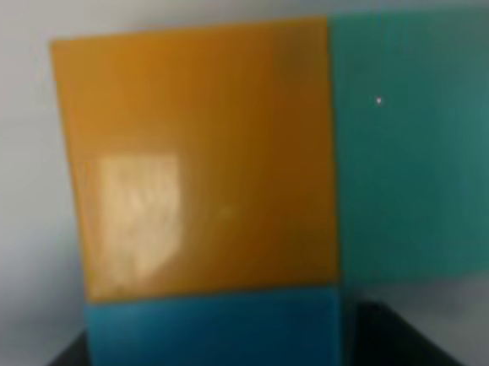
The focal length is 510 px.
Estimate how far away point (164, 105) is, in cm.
8.4
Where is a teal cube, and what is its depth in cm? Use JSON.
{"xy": [409, 143], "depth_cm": 9.1}
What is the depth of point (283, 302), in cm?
9.2
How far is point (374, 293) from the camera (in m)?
0.12
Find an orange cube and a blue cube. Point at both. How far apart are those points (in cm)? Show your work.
Orange cube: pixel (202, 151), depth: about 8.6 cm
Blue cube: pixel (214, 346), depth: about 9.3 cm
Gap in the image plane: about 3.5 cm
Depth gap = 9.3 - 8.6 = 0.7 cm
Distance = sqrt(gap in the image plane^2 + depth gap^2) = sqrt(3.5^2 + 0.7^2) = 3.6 cm
